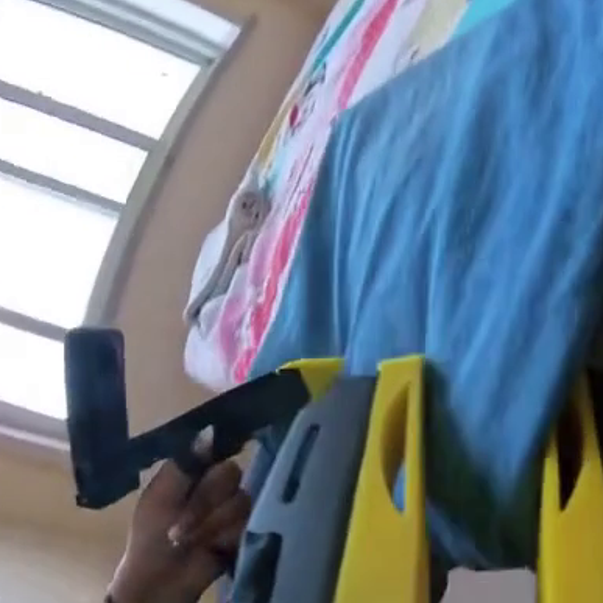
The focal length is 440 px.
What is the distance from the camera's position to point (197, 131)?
192.7cm

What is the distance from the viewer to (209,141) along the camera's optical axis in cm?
193.8

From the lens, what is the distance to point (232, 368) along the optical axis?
25.41 inches

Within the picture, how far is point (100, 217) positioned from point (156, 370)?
0.743 metres

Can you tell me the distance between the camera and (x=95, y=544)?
153.7cm

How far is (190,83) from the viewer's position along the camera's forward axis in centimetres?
219.0

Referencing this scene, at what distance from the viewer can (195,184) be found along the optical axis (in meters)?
1.910

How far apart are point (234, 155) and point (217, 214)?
10.76 inches

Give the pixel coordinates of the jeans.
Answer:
(476, 203)

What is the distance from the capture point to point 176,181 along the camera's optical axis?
6.216ft

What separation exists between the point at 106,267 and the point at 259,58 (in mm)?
1150

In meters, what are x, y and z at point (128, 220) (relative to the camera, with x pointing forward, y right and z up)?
(1.874, -0.749, 0.349)

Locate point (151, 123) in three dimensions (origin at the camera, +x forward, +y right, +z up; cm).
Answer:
(212.9, -78.1, 86.6)

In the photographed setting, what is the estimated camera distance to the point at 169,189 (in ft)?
6.183

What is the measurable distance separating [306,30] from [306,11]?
12.4 cm
